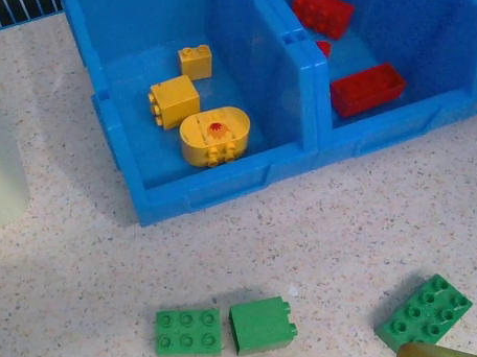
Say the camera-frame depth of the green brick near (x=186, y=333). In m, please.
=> 0.299
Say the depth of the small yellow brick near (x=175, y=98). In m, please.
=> 0.381
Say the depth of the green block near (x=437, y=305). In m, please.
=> 0.297
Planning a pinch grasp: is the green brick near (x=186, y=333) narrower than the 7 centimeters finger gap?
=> Yes
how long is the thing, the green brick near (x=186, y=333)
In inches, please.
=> 1.8
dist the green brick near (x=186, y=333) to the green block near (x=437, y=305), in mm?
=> 186
